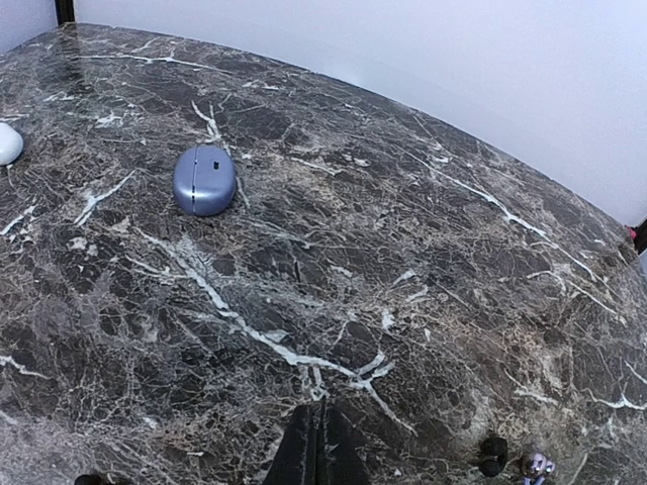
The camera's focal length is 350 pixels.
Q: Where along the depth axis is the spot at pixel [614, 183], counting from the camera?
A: 40.3 cm
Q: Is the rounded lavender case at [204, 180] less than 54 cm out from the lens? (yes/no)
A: yes
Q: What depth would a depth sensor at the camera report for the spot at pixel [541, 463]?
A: 16.1 cm
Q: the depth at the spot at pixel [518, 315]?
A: 25.0 cm
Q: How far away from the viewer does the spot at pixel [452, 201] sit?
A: 32.1 cm
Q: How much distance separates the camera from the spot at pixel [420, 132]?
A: 39.4 cm
